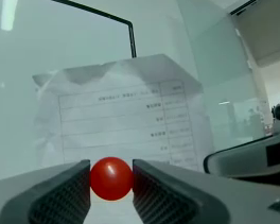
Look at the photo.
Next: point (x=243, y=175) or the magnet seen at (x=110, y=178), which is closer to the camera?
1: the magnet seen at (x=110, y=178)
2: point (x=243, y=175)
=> 1
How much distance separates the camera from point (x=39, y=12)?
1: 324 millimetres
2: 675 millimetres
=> 1
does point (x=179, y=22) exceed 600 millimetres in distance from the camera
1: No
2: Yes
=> 2
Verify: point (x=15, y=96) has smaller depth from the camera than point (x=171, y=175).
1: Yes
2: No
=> 2
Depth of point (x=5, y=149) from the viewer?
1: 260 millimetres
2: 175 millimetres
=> 1
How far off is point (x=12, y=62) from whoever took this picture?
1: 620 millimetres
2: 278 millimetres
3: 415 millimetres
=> 2
